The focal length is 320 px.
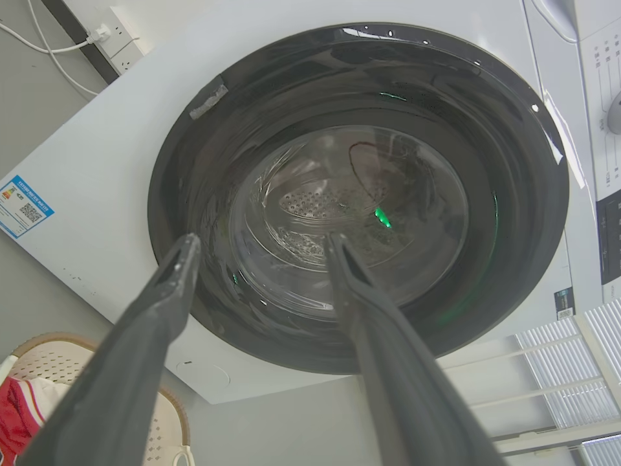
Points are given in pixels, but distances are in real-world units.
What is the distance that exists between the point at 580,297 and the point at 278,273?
0.454m

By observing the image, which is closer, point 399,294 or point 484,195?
point 484,195

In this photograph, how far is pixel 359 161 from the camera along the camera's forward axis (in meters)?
0.392

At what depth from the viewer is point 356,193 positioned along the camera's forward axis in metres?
0.428

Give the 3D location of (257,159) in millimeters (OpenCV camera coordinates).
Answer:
(-59, -82, 348)

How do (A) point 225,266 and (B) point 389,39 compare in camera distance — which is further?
(A) point 225,266

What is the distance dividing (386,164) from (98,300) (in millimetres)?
527

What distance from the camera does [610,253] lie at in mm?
479

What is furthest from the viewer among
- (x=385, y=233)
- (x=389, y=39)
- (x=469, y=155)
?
(x=385, y=233)

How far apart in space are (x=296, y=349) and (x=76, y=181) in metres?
0.403

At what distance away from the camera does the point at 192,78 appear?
1.012ft

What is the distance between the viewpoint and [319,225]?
0.462 meters

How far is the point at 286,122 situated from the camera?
0.321 metres

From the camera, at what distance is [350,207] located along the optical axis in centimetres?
44.4

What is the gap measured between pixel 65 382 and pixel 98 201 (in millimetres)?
272

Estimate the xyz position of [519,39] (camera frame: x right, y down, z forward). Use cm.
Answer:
(19.9, -18.4, 31.5)

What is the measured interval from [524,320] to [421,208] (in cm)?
26.0

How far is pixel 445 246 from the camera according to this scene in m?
0.444

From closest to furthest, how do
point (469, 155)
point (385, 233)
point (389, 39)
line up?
point (389, 39) < point (469, 155) < point (385, 233)

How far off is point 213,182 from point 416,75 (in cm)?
23.0

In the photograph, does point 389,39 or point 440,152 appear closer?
point 389,39

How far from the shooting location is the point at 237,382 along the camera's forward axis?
0.629 metres

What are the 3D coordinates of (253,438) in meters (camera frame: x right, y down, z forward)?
(-0.142, 0.510, 0.785)
